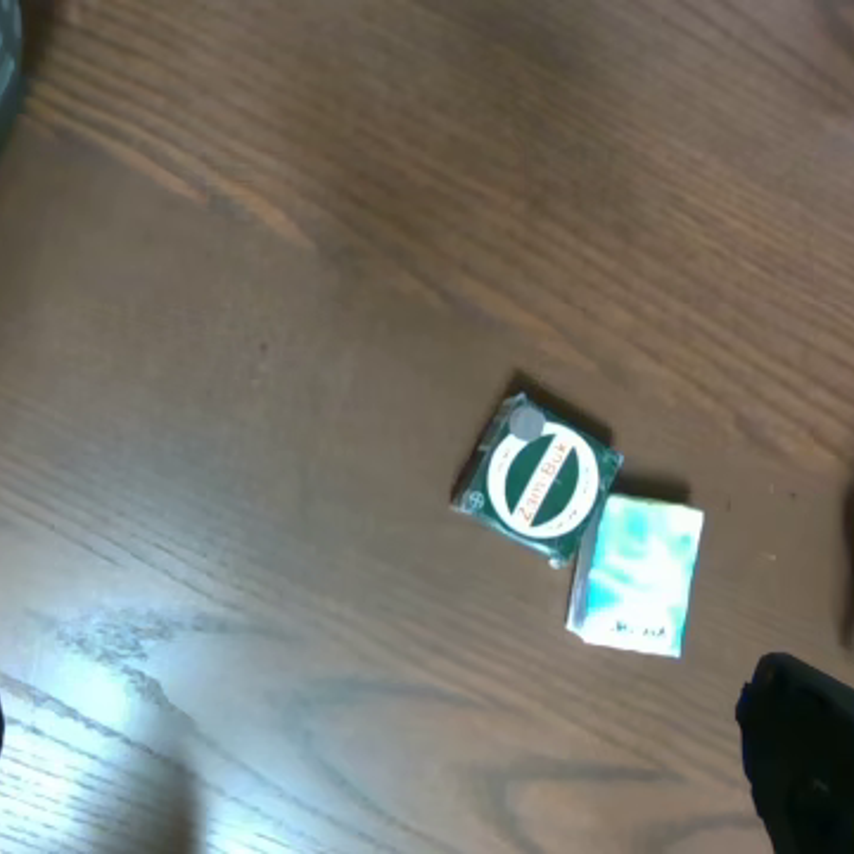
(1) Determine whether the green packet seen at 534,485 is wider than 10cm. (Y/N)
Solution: N
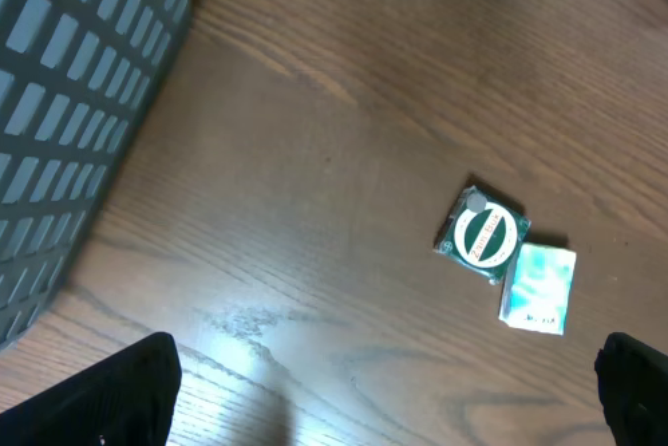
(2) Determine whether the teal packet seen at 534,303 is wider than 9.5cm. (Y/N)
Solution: N
